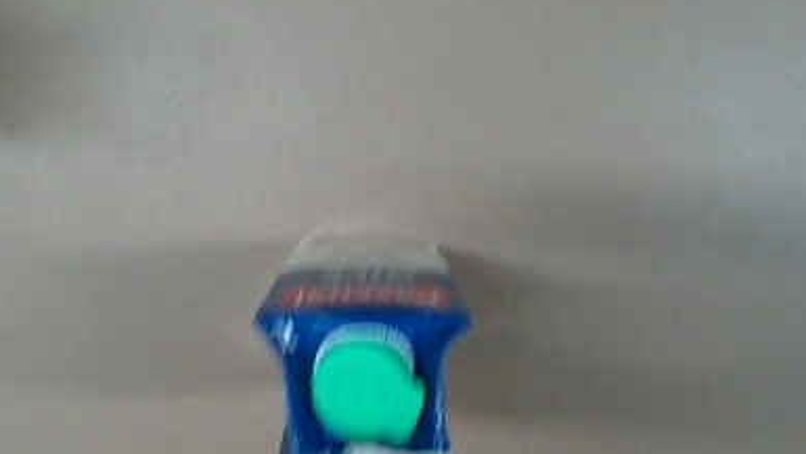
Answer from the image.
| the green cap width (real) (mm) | 35 |
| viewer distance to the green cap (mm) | 254 |
